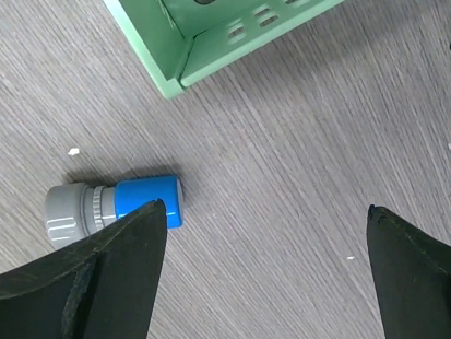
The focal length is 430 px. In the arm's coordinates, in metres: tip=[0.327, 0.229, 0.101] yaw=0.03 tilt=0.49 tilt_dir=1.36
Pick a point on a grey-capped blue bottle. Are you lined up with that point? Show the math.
Grey-capped blue bottle: at (79, 209)
Going straight down, the gripper lands at: (248, 133)
Offset right in the image ≈ -0.084 m
Offset up in the image ≈ -0.026 m
Image right, in the arm's axes = (cos(yaw), sin(yaw)) = (cos(0.03), sin(0.03)) = (1.000, 0.030)
Image up, in the arm's axes = (-sin(yaw), cos(yaw)) = (-0.030, 1.000)
Move = offset right × image right + offset up × image up = -0.084 × (1.000, 0.030) + (-0.026) × (-0.030, 1.000) = (-0.083, -0.029) m
Target = tip + move = (0.327, 0.229) + (-0.083, -0.029) = (0.244, 0.200) m
Distance to move = √((-0.083)² + (-0.029)²) = 0.088 m
Lined up (within 0.02 m)? 0.088 ≥ 0.02, so no
